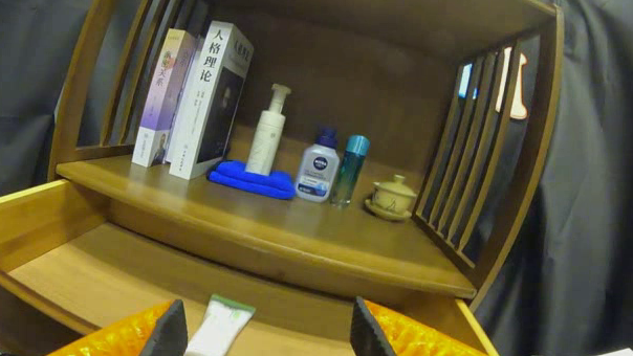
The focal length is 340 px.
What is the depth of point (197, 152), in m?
0.49
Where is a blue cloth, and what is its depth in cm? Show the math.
Position in the image: (231, 174)
Endpoints: (213, 169), (293, 187)
Size in the image = sqrt((293 - 213)^2 + (187 - 169)^2) = 82 px
Physical size ≈ 12.7 cm
Depth = focal length * physical size / size in the image = 340 * 12.7 / 82 = 52.7 cm
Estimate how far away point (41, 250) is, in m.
0.34
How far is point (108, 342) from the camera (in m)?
0.10
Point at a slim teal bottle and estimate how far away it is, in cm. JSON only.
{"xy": [356, 148], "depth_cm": 55.4}
